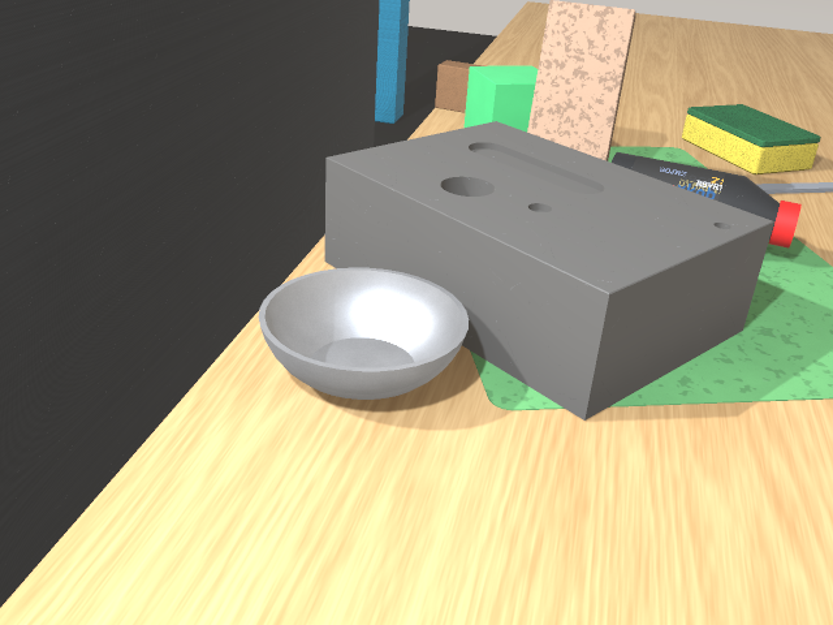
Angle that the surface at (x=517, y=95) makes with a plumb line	0°
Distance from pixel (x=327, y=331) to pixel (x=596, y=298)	14.6 cm
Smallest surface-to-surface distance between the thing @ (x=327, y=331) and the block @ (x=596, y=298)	0.8 cm
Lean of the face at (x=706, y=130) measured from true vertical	2°
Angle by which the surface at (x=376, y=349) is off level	0°
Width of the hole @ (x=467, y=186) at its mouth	3.1 cm
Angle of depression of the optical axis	29°
